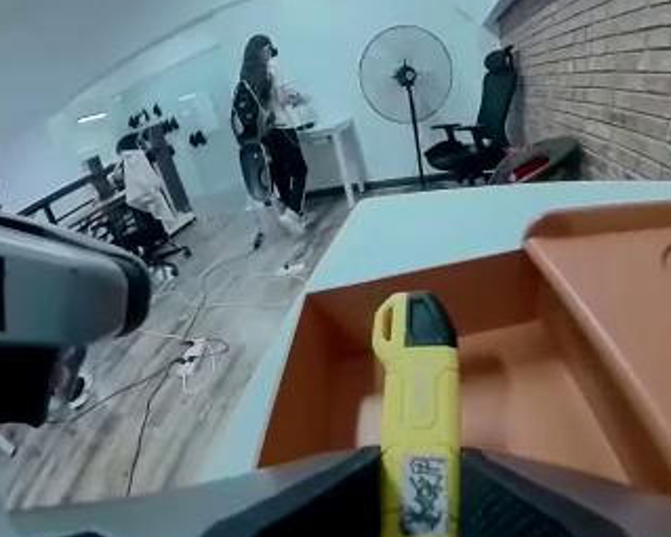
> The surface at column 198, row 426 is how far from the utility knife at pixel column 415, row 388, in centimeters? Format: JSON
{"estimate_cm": 144}
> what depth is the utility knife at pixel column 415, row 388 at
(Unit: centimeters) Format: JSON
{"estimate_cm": 11}
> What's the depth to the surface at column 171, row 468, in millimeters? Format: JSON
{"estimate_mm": 1110}
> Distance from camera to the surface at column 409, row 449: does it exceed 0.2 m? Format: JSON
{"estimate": false}
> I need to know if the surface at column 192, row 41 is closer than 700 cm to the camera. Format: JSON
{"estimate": true}
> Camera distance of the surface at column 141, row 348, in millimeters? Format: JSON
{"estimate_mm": 1914}
